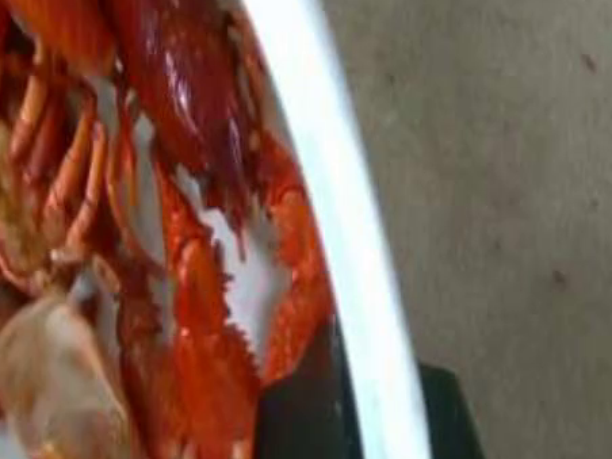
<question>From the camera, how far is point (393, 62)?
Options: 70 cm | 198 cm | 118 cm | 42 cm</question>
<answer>70 cm</answer>
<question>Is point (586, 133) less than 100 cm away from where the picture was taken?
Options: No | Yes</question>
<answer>Yes</answer>
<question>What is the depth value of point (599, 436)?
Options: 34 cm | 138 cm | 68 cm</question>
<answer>68 cm</answer>
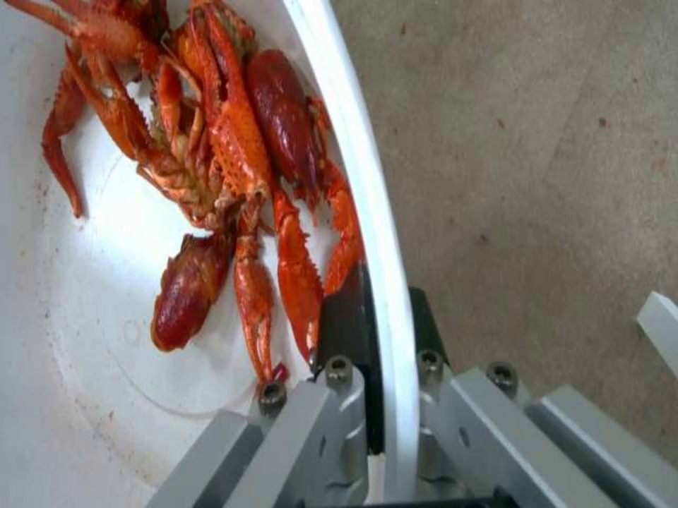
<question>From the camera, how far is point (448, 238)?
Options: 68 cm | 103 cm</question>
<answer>68 cm</answer>
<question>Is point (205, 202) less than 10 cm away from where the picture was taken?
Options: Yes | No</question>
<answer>No</answer>
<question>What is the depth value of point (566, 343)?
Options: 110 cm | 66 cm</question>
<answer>66 cm</answer>
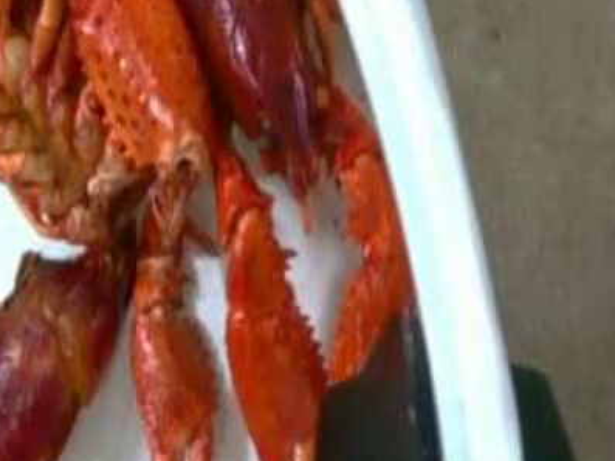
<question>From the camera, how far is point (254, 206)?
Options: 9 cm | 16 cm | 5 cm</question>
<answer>16 cm</answer>
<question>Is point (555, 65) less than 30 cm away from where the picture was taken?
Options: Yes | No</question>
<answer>No</answer>
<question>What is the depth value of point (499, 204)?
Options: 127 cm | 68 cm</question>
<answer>68 cm</answer>
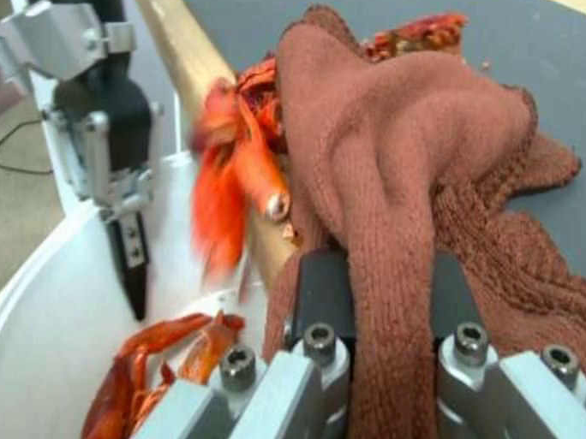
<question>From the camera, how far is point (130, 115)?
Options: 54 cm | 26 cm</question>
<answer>26 cm</answer>
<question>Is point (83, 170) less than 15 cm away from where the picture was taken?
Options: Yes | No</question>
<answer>No</answer>
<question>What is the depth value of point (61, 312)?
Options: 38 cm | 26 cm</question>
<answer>26 cm</answer>
